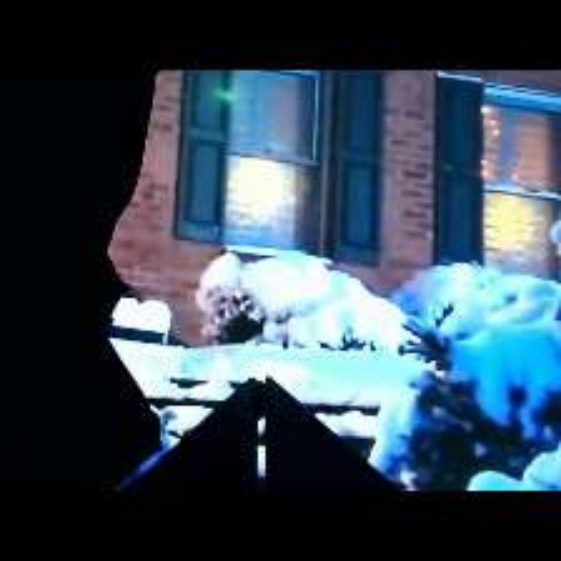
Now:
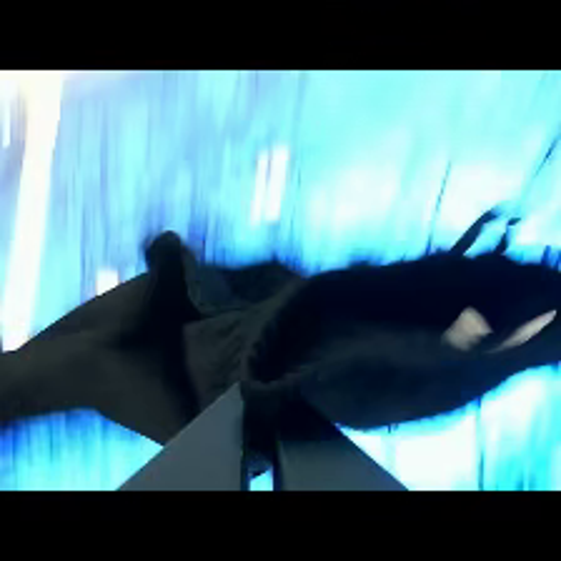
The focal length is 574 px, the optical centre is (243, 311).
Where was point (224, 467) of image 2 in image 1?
on the gripper
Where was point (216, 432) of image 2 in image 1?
on the gripper
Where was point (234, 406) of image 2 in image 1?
on the gripper
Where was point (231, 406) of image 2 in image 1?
on the gripper
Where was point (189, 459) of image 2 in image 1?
on the gripper
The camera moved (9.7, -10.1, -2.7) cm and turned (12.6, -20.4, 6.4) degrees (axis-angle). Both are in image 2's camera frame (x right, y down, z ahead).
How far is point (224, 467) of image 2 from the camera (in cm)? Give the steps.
In image 1: it moves with the camera, so can't triangulate
Depth by eye ≈ 11.0 cm
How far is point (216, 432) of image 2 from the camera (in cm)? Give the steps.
In image 1: it moves with the camera, so can't triangulate
Depth by eye ≈ 12.6 cm
